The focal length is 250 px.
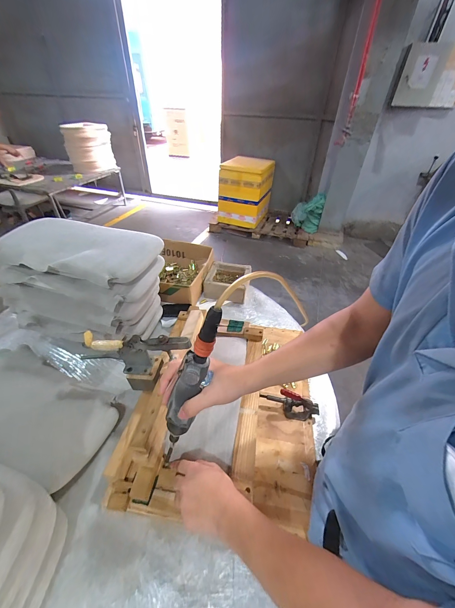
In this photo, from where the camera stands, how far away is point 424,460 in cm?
19.1

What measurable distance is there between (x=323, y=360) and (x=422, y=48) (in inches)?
105.50

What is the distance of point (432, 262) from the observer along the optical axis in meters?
0.24

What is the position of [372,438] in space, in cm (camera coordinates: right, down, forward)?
(17.7, 16.3, 30.4)

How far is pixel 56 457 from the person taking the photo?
0.50m

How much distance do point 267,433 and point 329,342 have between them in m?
0.31

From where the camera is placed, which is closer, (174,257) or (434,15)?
(174,257)

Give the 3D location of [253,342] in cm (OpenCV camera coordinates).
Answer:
(8.0, 11.9, 77.1)

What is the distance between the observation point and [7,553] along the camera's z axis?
0.30 metres

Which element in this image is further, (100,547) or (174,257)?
(174,257)

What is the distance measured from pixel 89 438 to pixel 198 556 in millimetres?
307

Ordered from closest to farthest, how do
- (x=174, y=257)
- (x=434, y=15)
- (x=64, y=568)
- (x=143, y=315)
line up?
(x=64, y=568) → (x=143, y=315) → (x=174, y=257) → (x=434, y=15)

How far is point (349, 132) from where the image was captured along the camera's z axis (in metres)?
2.04

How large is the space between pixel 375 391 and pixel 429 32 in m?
2.71

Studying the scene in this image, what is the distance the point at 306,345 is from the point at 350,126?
7.722 feet

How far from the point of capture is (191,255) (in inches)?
43.54

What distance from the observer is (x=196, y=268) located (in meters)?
1.11

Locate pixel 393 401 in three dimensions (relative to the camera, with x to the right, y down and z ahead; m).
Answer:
(0.184, 0.107, 0.277)

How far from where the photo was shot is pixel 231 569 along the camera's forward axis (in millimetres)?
440

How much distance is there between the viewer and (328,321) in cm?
44.0

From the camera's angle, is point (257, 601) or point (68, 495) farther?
point (68, 495)

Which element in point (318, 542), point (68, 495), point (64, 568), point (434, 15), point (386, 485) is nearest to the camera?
point (386, 485)

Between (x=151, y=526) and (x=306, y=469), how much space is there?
0.33 meters
